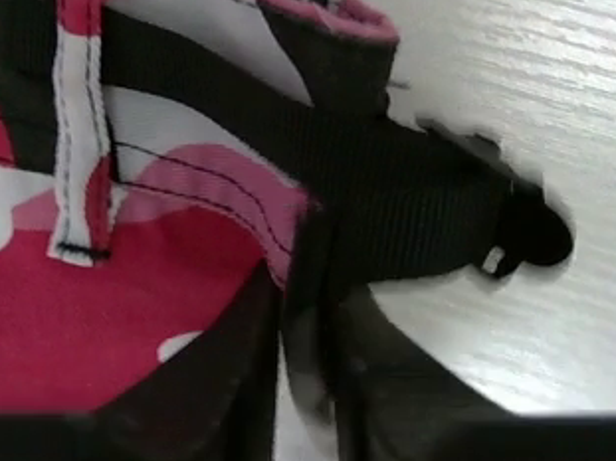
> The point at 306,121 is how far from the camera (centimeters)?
12.4cm
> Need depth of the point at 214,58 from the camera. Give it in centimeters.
12.7cm
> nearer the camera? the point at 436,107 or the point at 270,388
the point at 270,388
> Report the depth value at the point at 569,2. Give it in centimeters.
13.3cm
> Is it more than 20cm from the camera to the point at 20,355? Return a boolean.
false
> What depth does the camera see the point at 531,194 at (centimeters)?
13.7cm
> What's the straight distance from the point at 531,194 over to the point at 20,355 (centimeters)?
10.1cm
